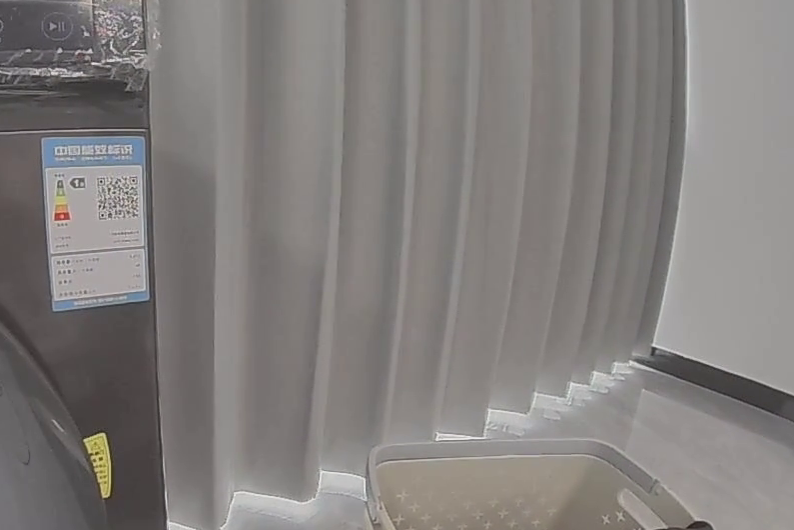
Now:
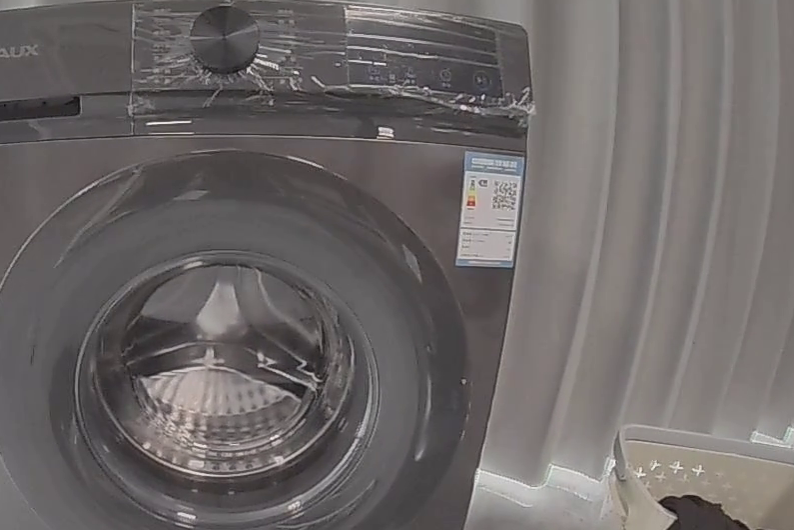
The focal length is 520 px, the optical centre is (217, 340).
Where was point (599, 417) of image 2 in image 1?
[365, 410]
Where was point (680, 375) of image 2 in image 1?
[446, 356]
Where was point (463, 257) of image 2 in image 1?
[64, 297]
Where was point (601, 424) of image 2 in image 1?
[368, 417]
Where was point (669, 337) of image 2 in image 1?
[429, 318]
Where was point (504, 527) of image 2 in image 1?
out of view
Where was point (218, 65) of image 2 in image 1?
out of view
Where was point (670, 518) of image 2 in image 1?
out of view
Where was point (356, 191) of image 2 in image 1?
out of view
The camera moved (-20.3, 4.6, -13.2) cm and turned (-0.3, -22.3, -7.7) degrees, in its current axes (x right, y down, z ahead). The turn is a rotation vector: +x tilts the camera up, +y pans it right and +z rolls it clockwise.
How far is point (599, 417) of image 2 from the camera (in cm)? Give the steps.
Match in image 1: (365, 410)
Lens distortion: too large to triangulate
Estimated depth ~ 104.5 cm
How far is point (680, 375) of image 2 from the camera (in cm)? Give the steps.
Match in image 1: (446, 356)
Lens distortion: too large to triangulate
Estimated depth ~ 101.1 cm
